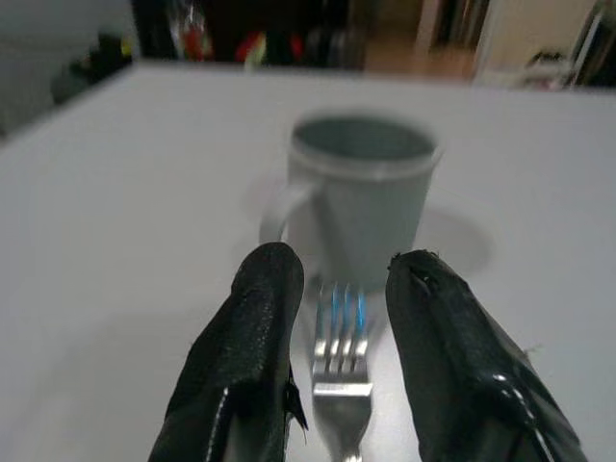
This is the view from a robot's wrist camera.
deeper of the spot at pixel 432,166 and the spot at pixel 453,277	the spot at pixel 432,166
fork tines position in the image	339,327
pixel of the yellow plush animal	no yellow plush animal in this image
mug position in the image	362,197
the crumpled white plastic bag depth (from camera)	crumpled white plastic bag not visible
distance the spot at pixel 502,336 to the spot at pixel 75,414	16.6 cm
